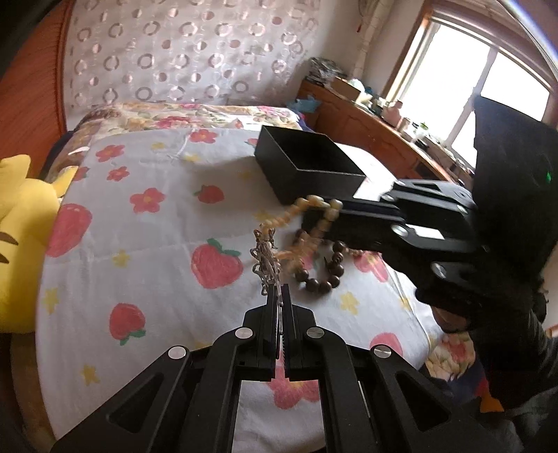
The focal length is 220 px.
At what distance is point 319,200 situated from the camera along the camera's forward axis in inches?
4.29

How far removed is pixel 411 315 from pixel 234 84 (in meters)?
2.181

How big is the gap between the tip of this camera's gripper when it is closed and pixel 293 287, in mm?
76

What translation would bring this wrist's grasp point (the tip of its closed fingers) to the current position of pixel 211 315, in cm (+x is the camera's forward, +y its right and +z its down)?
(3.1, -5.5, 2.9)

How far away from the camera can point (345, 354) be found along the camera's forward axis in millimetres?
64

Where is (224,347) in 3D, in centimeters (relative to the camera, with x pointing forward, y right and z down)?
(6.9, -2.0, 4.0)

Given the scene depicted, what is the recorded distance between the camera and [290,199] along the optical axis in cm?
26.8

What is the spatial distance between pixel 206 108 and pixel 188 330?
4.367 ft

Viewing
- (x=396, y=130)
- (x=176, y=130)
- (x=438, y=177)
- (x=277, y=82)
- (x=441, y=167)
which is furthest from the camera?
(x=277, y=82)

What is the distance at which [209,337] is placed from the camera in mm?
149

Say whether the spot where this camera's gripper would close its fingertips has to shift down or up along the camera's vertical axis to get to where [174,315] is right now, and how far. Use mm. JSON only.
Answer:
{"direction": "down", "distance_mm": 29}

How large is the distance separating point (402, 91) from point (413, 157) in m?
0.982

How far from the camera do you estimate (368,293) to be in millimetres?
225

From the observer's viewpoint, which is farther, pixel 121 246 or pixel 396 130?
pixel 396 130

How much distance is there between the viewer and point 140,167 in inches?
9.58

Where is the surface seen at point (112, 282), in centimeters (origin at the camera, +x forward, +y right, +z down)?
(14.5, -14.7, 4.0)

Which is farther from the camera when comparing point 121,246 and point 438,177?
point 438,177

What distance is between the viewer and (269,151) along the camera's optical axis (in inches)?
11.28

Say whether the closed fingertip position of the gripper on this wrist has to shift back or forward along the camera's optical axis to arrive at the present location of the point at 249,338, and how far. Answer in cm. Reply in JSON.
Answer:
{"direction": "back", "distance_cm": 5.6}

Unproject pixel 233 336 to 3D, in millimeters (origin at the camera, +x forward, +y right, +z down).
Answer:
(76, -17, 38)

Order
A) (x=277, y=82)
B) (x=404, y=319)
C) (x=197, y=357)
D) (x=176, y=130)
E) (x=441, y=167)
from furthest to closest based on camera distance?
(x=277, y=82)
(x=441, y=167)
(x=176, y=130)
(x=404, y=319)
(x=197, y=357)

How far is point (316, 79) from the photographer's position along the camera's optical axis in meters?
1.760

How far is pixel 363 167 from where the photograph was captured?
46.1cm

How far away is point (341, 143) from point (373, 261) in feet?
5.511

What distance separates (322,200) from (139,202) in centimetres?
20.8

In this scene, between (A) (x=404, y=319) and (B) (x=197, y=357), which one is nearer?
(B) (x=197, y=357)

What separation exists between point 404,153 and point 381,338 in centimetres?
143.2
